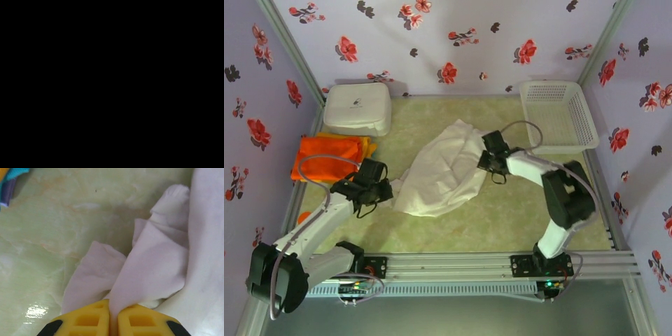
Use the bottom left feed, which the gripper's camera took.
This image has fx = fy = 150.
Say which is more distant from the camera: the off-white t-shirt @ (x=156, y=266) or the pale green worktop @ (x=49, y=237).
The pale green worktop.
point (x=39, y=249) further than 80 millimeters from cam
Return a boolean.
True
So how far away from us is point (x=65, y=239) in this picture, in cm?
16 centimeters.
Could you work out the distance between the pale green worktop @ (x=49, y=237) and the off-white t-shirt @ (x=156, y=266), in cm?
11 centimeters.
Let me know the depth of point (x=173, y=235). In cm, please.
15 centimeters.
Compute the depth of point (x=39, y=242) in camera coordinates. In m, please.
0.15 meters.
